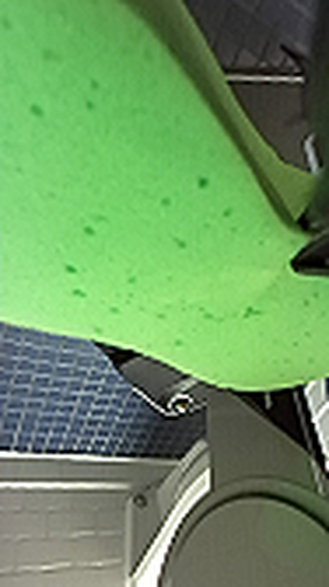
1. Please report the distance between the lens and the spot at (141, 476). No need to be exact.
1.2 metres
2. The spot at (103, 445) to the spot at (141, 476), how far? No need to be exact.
0.2 metres
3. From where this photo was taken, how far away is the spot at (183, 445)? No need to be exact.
1.3 metres
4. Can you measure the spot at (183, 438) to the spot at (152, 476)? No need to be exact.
0.2 metres
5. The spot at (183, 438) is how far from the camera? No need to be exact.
1.3 metres
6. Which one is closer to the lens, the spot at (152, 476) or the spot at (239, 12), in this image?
the spot at (239, 12)
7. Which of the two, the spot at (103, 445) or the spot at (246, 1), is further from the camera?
the spot at (103, 445)
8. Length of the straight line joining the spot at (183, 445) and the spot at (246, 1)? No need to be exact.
1.4 metres
